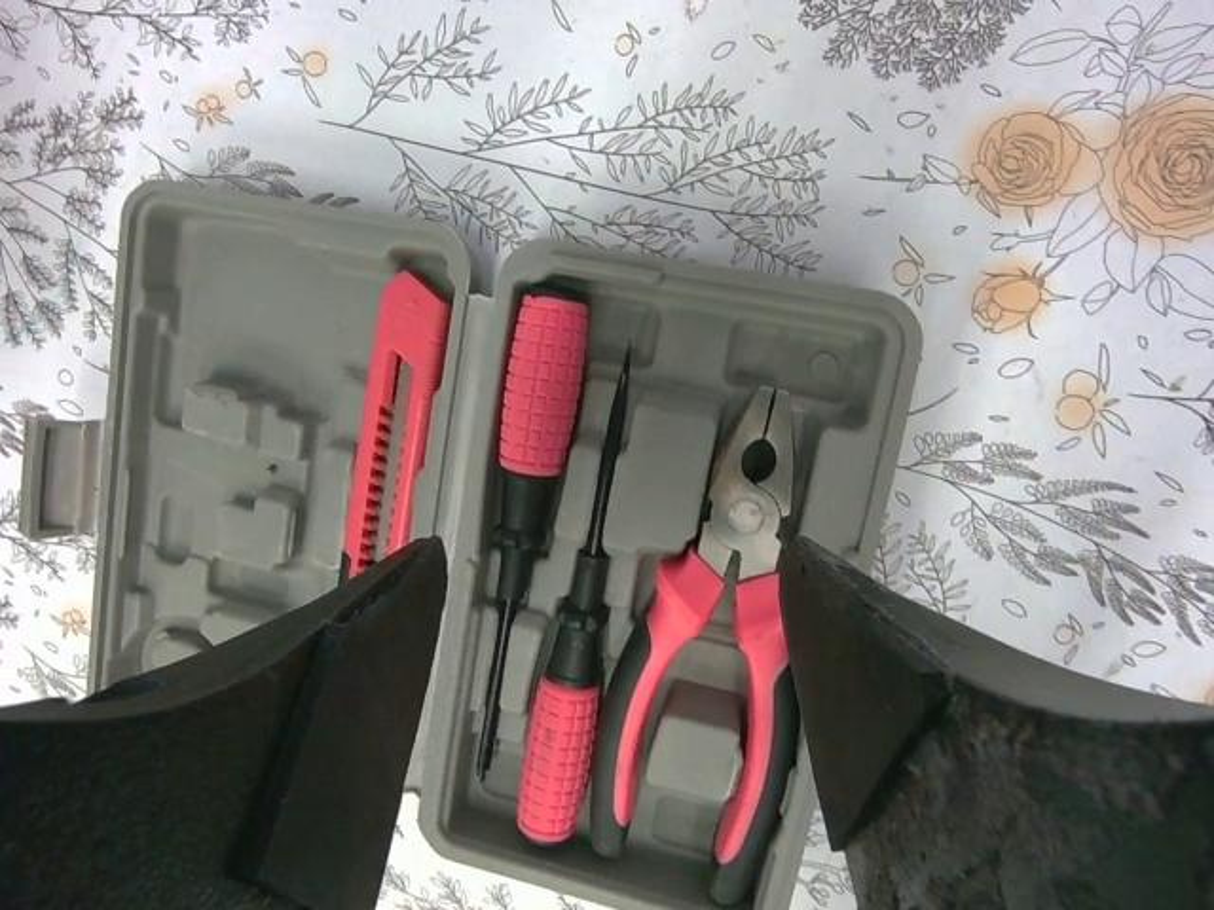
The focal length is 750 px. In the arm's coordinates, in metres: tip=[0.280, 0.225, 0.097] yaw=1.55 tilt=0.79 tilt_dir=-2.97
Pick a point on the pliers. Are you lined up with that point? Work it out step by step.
Pliers: pixel (748, 507)
Spot straight below the gripper: (661, 500)
Error right in the picture ≈ 0.026 m
Error up in the picture ≈ -0.001 m
Picture right, in the arm's axes = (cos(yaw), sin(yaw)) = (cos(1.55), sin(1.55)) = (0.021, 1.000)
Picture up, in the arm's axes = (-sin(yaw), cos(yaw)) = (-1.000, 0.021)
Move = error right × picture right + error up × picture up = 0.026 × (0.021, 1.000) + (-0.001) × (-1.000, 0.021) = (0.002, 0.026) m
Target = tip + move = (0.280, 0.225) + (0.002, 0.026) = (0.282, 0.251) m
Length of the move = √(0.002² + 0.026²) = 0.026 m
Lined up (within 0.02 m)? 0.026 ≥ 0.02, so no
